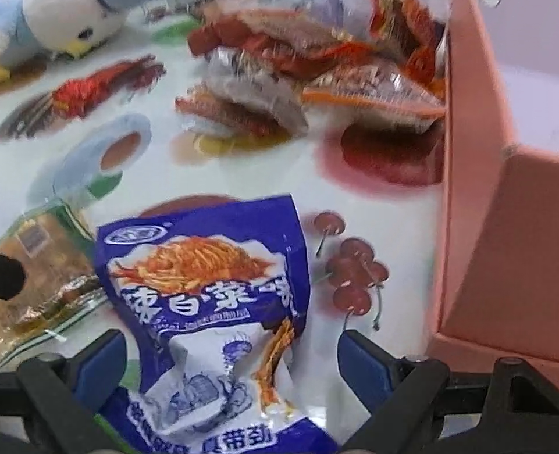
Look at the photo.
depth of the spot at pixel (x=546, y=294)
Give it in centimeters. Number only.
12.0
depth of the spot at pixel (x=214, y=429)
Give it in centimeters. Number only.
11.8
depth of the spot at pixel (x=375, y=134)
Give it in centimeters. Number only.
30.1
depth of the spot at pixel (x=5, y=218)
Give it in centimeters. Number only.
26.4
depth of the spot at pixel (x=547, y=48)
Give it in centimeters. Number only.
33.5
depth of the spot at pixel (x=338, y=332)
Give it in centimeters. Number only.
19.6
